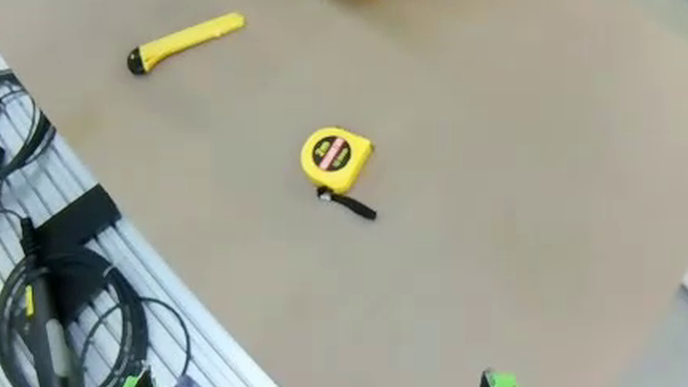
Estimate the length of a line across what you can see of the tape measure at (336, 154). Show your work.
Real size ~ 7.6 cm
Opposite edges: (334, 127), (340, 203)
Size in pixels = sqrt((340 - 334)**2 + (203 - 127)**2) = 76 px
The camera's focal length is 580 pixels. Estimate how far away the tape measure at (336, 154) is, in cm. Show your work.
Depth = focal length * real size / size in pixels = 580 * 7.6 / 76 = 58.0 cm
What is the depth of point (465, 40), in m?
0.60
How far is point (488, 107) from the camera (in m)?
0.57
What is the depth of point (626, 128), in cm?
54.1
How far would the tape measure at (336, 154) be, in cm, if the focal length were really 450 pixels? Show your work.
Depth = focal length * real size / size in pixels = 450 * 7.6 / 76 = 45.0 cm
